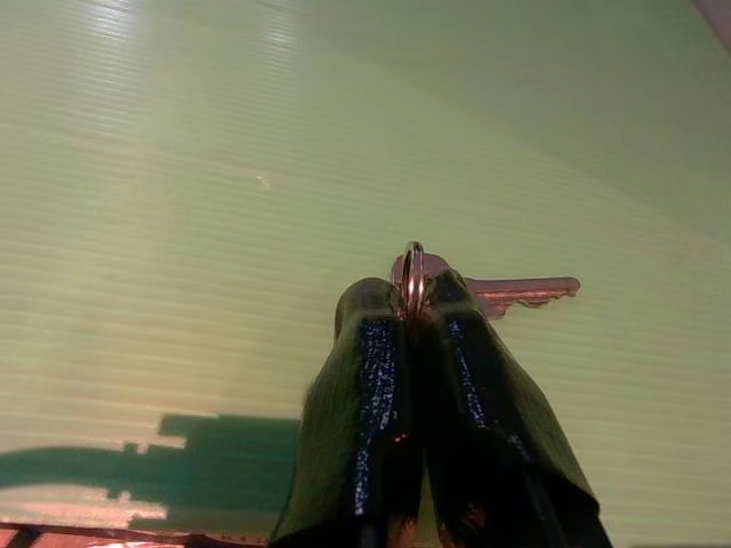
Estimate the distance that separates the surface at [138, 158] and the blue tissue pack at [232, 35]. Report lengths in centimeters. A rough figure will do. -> no blue tissue pack in this image
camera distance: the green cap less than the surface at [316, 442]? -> not in view
What is the true 3D distance from the keys at [488, 291] to the surface at [112, 121]? Report lengths in centimeters. A rough figure will do. -> approx. 10 cm
